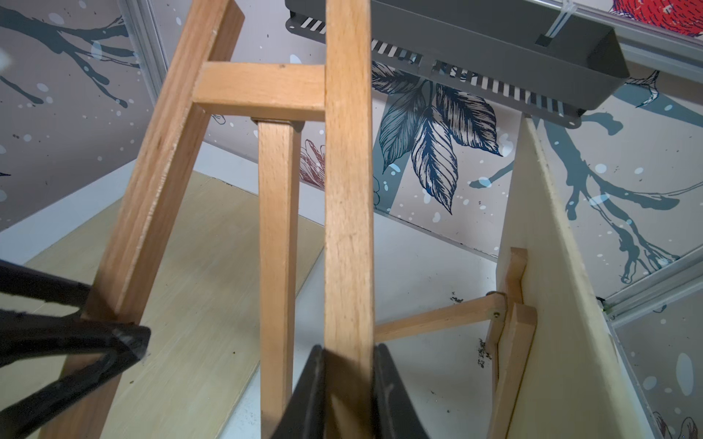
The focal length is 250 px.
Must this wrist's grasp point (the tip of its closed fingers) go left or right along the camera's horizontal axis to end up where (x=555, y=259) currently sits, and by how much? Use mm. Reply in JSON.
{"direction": "right", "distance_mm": 141}

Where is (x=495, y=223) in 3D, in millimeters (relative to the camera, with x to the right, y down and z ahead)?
(344, 14, 579)

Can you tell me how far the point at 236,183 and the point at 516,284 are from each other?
1.862 ft

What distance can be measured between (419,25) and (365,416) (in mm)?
331

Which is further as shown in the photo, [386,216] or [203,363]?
[386,216]

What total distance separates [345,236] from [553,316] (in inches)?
6.41

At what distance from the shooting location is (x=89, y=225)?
44.0cm

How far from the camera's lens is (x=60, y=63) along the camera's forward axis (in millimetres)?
451

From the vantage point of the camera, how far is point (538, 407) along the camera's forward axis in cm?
18.0

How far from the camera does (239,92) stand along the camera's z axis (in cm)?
11.1

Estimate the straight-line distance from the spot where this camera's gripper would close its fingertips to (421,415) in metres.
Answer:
0.353

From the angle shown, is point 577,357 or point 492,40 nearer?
point 577,357

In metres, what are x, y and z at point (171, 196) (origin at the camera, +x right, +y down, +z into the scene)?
(-0.085, -0.009, 0.118)

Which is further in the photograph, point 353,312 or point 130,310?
point 130,310

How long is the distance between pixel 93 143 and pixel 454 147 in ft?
2.570

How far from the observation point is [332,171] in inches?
3.80

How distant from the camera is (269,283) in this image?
0.144 meters

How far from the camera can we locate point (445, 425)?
0.353 meters

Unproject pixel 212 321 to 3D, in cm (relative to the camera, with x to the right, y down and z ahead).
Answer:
(-20.8, 14.8, 37.4)

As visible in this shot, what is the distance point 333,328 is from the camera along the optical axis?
0.090 meters

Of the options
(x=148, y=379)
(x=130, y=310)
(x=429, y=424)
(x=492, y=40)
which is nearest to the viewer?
(x=130, y=310)

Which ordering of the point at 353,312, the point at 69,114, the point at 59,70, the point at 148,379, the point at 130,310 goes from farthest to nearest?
the point at 69,114 > the point at 59,70 > the point at 148,379 > the point at 130,310 > the point at 353,312

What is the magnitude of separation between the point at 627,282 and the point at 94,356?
86.3 cm

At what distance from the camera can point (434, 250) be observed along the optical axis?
572mm

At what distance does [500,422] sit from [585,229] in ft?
1.496

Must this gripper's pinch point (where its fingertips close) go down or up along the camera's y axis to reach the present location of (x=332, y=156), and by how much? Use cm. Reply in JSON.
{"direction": "up", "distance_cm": 7.3}

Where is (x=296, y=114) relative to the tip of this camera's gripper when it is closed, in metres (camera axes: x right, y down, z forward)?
(-0.025, -0.094, 0.016)
